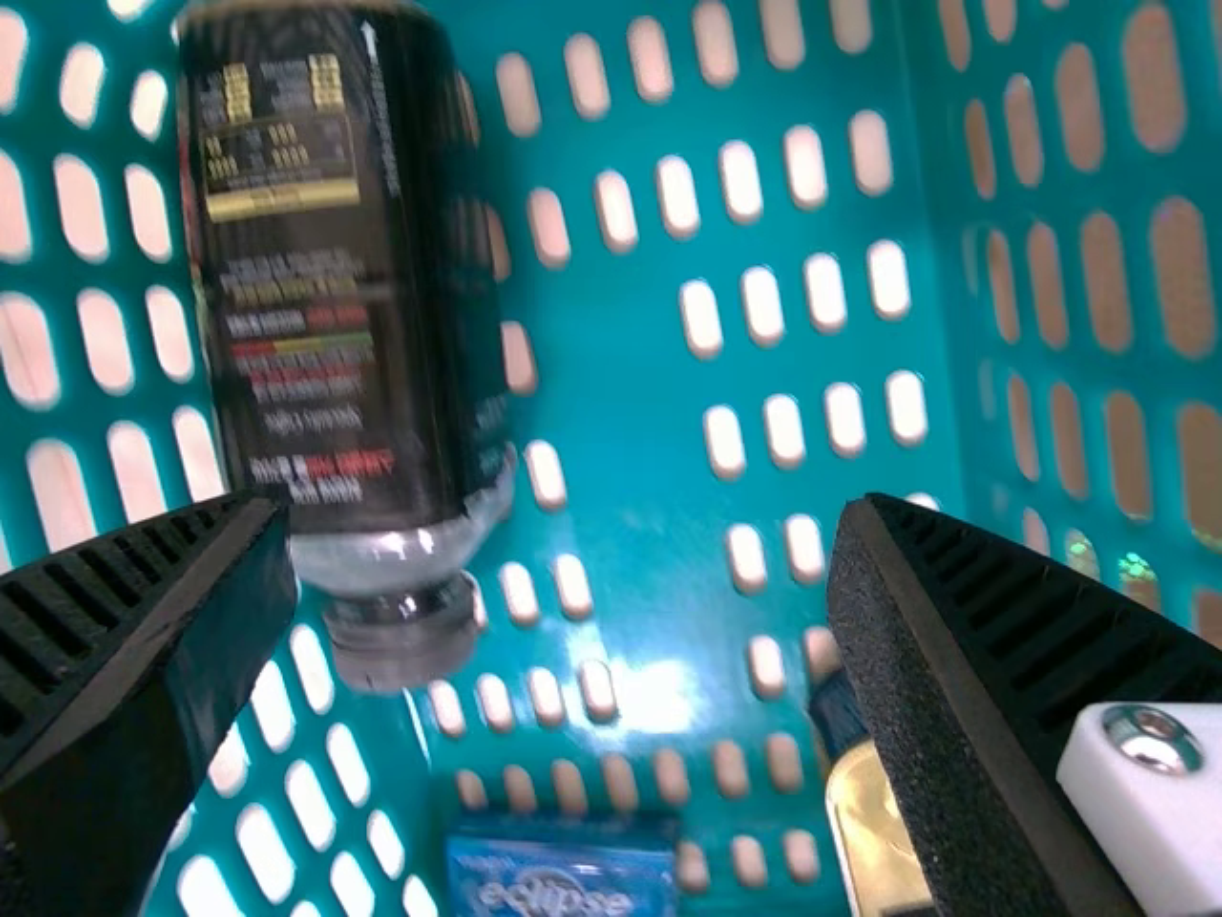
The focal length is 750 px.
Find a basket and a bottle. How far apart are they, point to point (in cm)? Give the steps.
Basket: at (829, 249), depth ~ 21.1 cm
Bottle: at (337, 228), depth ~ 15.8 cm
Gap in the image plane ~ 12.1 cm
Depth gap = 21.1 - 15.8 = 5.3 cm
Straight-line distance = sqrt(gap in the image plane**2 + depth gap**2) = sqrt(12.1**2 + 5.3**2) = 13.2 cm
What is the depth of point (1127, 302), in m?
0.14
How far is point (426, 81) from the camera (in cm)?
16.6
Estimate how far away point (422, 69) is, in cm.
16.5
